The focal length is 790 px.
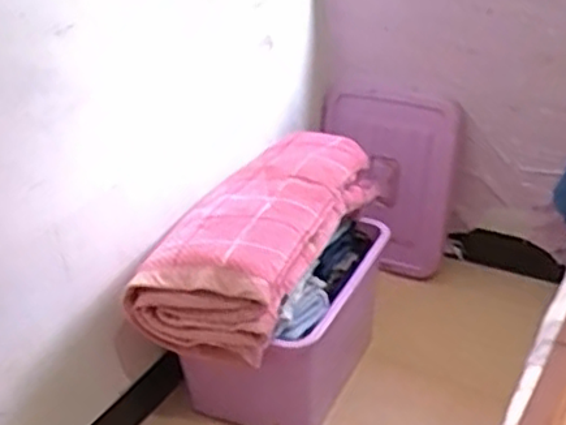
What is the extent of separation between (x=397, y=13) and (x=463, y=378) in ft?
3.16

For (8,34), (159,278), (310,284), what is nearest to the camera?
(8,34)

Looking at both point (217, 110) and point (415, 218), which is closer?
point (217, 110)

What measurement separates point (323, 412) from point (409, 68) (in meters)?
0.96

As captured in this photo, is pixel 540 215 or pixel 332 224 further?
pixel 540 215

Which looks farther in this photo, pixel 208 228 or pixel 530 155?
pixel 530 155

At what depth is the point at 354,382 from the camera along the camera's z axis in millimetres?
1910

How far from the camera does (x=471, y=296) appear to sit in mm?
2194

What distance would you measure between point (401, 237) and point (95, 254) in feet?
3.35

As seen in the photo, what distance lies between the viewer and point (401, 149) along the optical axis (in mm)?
2170

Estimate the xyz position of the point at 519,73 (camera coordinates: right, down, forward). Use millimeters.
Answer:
(595, -348, 1967)

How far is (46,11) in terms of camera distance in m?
1.31

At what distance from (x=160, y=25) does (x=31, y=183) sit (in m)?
0.44

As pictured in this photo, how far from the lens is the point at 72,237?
1470 mm

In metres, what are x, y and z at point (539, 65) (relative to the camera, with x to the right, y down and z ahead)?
(0.634, -0.362, 1.938)

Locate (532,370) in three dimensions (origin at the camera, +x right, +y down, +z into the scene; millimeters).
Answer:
(411, 260, 1287)

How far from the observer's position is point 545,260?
221.4 cm

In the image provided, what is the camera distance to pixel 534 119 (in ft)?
6.58

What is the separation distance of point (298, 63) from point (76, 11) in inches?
30.69

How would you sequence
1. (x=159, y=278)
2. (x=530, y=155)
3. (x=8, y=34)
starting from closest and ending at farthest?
(x=8, y=34), (x=159, y=278), (x=530, y=155)

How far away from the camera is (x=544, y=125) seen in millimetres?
2007

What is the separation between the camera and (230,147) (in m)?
1.86

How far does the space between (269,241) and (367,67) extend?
34.82 inches
